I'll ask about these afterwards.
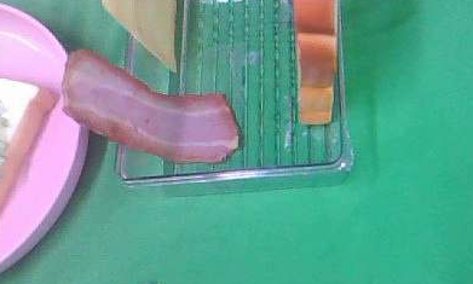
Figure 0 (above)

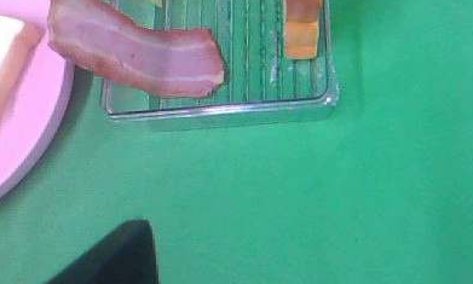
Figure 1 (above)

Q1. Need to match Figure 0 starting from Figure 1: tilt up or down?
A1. Up

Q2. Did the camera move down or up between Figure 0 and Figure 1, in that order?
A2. Down

